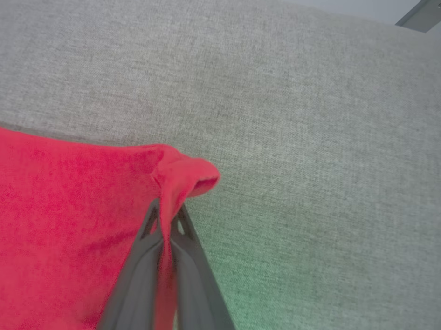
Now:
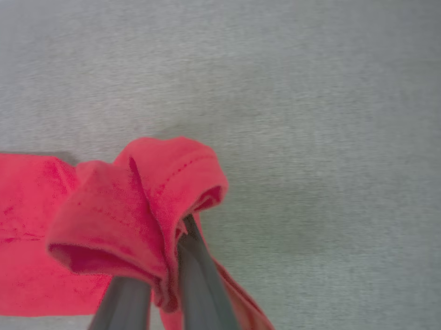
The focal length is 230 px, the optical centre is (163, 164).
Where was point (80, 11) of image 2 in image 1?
[160, 70]
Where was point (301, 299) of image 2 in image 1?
out of view
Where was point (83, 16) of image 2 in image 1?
[163, 83]
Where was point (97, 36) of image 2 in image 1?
[180, 129]
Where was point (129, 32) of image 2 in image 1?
[233, 146]
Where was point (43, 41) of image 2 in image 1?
[89, 97]
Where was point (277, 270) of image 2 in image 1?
out of view
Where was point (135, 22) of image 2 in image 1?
[244, 131]
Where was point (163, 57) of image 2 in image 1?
[278, 212]
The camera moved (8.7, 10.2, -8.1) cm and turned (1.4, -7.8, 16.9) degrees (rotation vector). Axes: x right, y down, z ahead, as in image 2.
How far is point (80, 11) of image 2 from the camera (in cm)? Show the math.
Match in image 1: (160, 70)
Lens distortion: small
With the camera's turn undone = (160, 70) rotated by (-1.4, 7.8, -16.9) degrees = (165, 77)
Disparity in x = 165 - 80 = 85 px
Pixels from centre = 165 - 163 = 2 px
Depth = (focal length × move right - pixels from centre × move ahead) / disparity = (230 × 8.7 - 2 × (-8.1)) / 85 = (2001 - (-16.2)) / 85 = 2017.2 / 85 = 23.7 cm
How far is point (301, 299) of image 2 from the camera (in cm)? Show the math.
Match in image 1: out of view, so can't triangulate
Depth ≈ 15.2 cm
